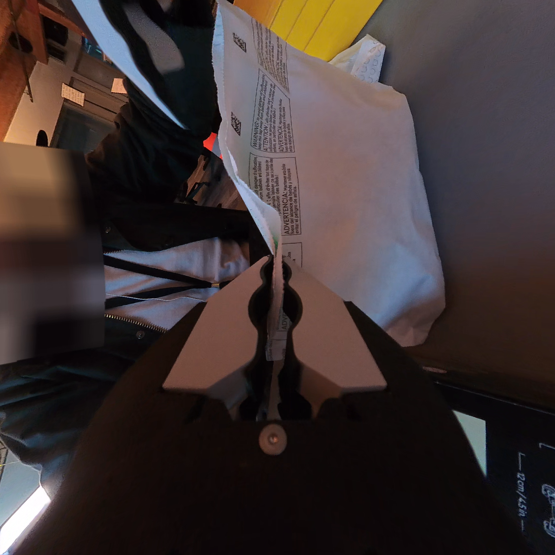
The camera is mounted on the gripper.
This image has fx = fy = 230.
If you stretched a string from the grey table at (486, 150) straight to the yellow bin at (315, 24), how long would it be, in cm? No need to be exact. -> 25
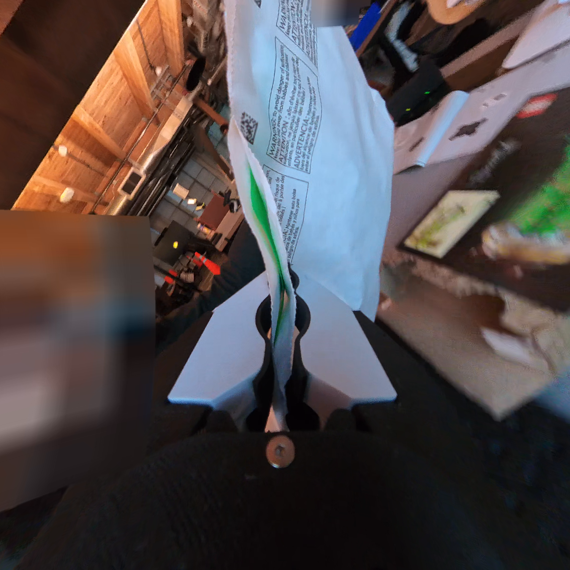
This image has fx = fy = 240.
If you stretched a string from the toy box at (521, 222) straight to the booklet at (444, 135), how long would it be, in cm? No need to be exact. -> 38
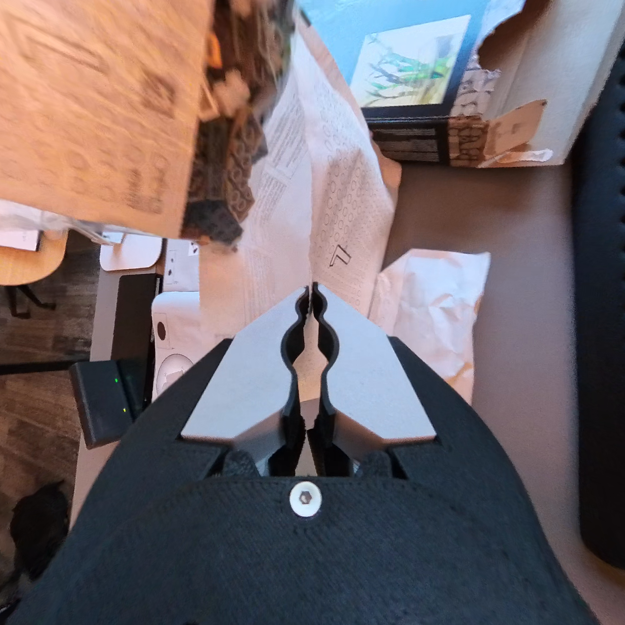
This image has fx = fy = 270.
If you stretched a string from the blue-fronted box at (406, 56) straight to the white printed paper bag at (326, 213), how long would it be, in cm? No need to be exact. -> 17
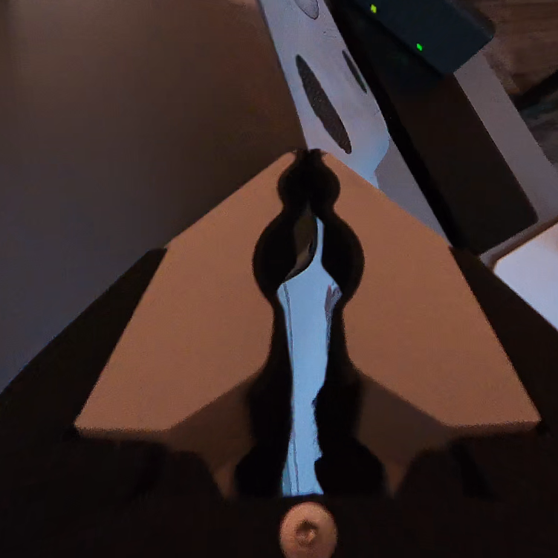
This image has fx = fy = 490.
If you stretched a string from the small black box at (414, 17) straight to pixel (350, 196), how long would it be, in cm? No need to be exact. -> 34
